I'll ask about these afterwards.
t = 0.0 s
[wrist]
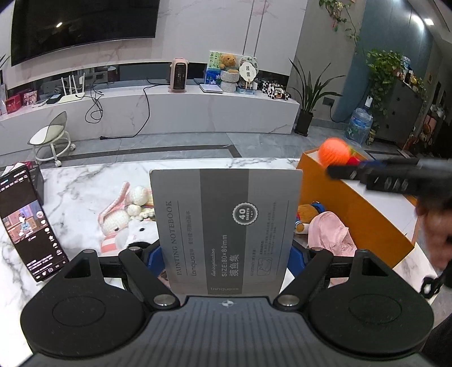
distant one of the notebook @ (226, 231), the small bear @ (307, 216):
The small bear.
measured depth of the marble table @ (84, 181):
0.406 m.
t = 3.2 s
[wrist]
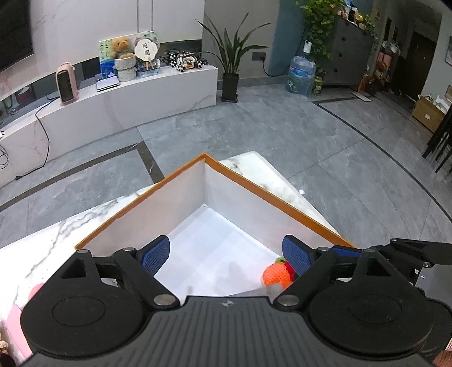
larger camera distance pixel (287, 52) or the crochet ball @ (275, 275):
Pixel (287, 52).
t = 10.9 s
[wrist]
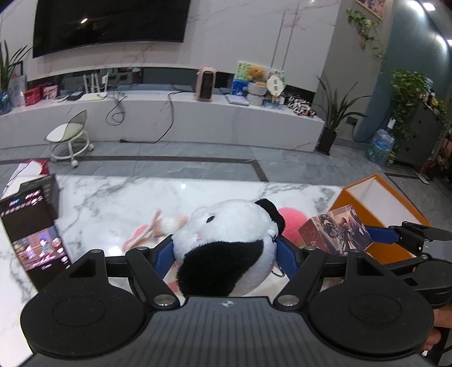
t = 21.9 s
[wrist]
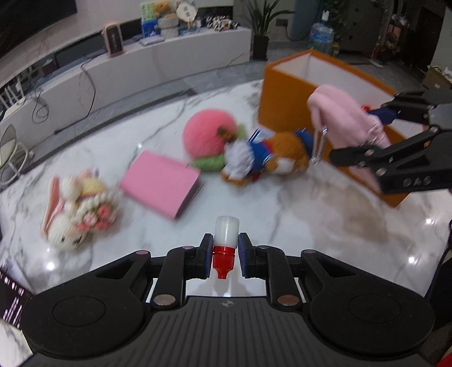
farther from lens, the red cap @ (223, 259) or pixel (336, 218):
Pixel (336, 218).
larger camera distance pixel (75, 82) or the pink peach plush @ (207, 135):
Pixel (75, 82).
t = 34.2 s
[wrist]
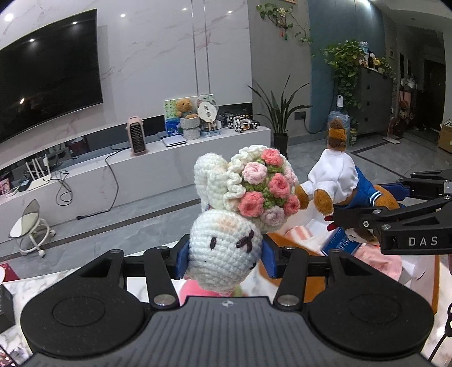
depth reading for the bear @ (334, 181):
0.145 m.
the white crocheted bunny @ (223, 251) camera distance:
0.119 m.
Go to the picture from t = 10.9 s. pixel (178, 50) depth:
1.244 m.
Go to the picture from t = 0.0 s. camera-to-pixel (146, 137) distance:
1.375 m.
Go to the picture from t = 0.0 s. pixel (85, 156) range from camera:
1.115 m.
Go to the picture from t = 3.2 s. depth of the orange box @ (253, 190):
0.269 m.
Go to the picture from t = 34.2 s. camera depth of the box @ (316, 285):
0.260 m.
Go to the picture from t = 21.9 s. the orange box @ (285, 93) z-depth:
0.293 m.
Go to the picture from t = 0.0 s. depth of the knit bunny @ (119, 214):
0.292 m.
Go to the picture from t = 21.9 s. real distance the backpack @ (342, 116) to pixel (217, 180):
0.192 m.
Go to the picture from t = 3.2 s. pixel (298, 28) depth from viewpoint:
1.626 m.
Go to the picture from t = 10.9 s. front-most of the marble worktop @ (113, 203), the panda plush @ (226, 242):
The panda plush.
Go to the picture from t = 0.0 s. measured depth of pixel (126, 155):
1.193 m.
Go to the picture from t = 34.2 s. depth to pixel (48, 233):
0.957 m.
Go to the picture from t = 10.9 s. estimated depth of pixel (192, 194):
0.454 m.
